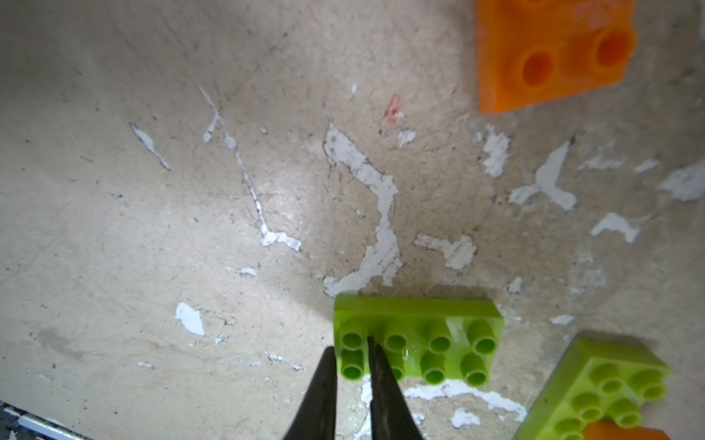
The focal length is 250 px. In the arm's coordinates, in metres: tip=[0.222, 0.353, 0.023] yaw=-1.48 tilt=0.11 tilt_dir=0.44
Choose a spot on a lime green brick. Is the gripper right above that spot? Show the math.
Lime green brick: pixel (417, 339)
Where the gripper would land: (352, 360)
Error right in the image ≈ 0.024 m
Error up in the image ≈ 0.008 m
Image right, in the arm's axes = (cos(yaw), sin(yaw)) = (cos(-1.48), sin(-1.48)) = (0.091, -0.996)
Image up, in the arm's axes = (-sin(yaw), cos(yaw)) = (0.996, 0.091)
Move = error right × image right + error up × image up = 0.024 × (0.091, -0.996) + 0.008 × (0.996, 0.091) = (0.010, -0.023) m
Target = tip + move = (0.222, 0.353) + (0.010, -0.023) = (0.232, 0.330) m
Length of the move = √(0.010² + (-0.023)²) = 0.025 m
Lined up (within 0.02 m)? 0.025 ≥ 0.02, so no
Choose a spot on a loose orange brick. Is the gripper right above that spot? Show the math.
Loose orange brick: pixel (553, 49)
Where the gripper would land: (352, 360)
Error right in the image ≈ 0.047 m
Error up in the image ≈ 0.096 m
Image right, in the arm's axes = (cos(yaw), sin(yaw)) = (cos(-1.48), sin(-1.48)) = (0.091, -0.996)
Image up, in the arm's axes = (-sin(yaw), cos(yaw)) = (0.996, 0.091)
Move = error right × image right + error up × image up = 0.047 × (0.091, -0.996) + 0.096 × (0.996, 0.091) = (0.100, -0.038) m
Target = tip + move = (0.222, 0.353) + (0.100, -0.038) = (0.322, 0.315) m
Length of the move = √(0.100² + (-0.038)²) = 0.107 m
Lined up (within 0.02 m)? 0.107 ≥ 0.02, so no
